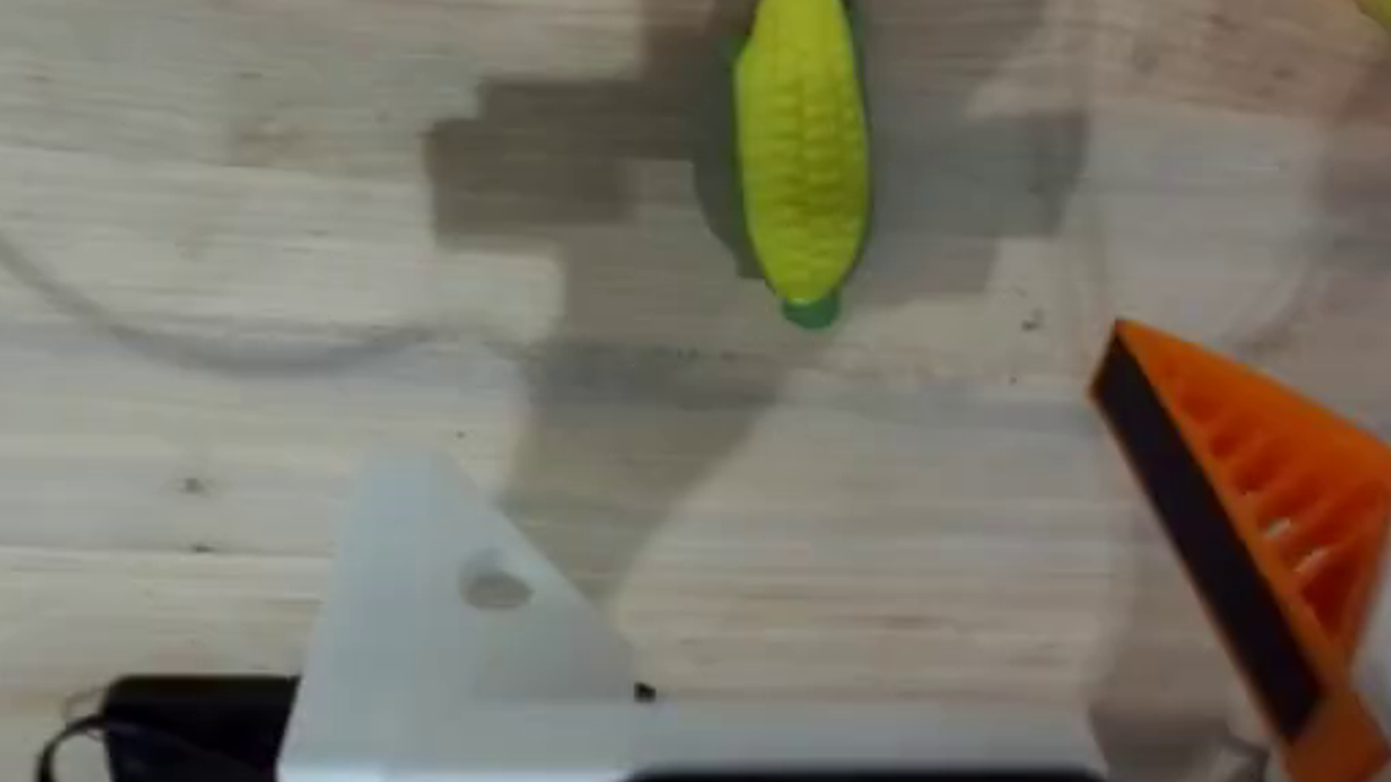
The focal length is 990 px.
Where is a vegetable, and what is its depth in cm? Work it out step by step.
Position in the image: (802, 129)
Edge pixels: (736, 147), (867, 142)
Size in pixels = √((867 − 736)² + (147 − 142)²) = 131 px
Actual size ≈ 3.2 cm
Distance = focal length × actual size / size in pixels = 990 × 3.2 / 131 = 24.2 cm
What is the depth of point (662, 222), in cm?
28.0
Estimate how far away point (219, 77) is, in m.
0.251
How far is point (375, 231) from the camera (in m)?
0.271
